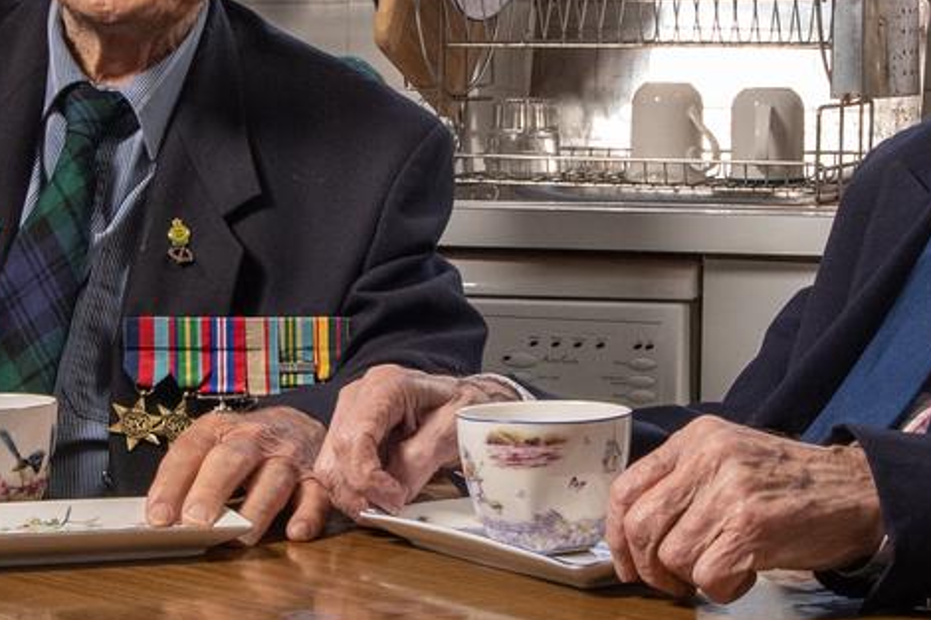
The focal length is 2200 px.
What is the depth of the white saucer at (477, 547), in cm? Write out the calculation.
Opposite edges: (365, 512), (617, 581)
Actual size ≈ 14.8 cm
Size in the image = √((617 − 365)² + (581 − 512)²) = 261 px
Distance = focal length × actual size / size in the image = 2200 × 14.8 / 261 = 124.8 cm
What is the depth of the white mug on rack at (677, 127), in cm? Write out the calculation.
Opposite edges: (672, 82), (672, 184)
Actual size ≈ 13.7 cm
Size in the image = 184 − 82 = 102 px
Distance = focal length × actual size / size in the image = 2200 × 13.7 / 102 = 295.5 cm
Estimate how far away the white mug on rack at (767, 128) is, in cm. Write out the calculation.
Opposite edges: (767, 86), (767, 180)
Actual size ≈ 12.4 cm
Size in the image = 180 − 86 = 94 px
Distance = focal length × actual size / size in the image = 2200 × 12.4 / 94 = 290.2 cm
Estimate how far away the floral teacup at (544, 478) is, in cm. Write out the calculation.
Opposite edges: (459, 459), (629, 459)
Actual size ≈ 9.2 cm
Size in the image = 629 − 459 = 170 px
Distance = focal length × actual size / size in the image = 2200 × 9.2 / 170 = 119.1 cm
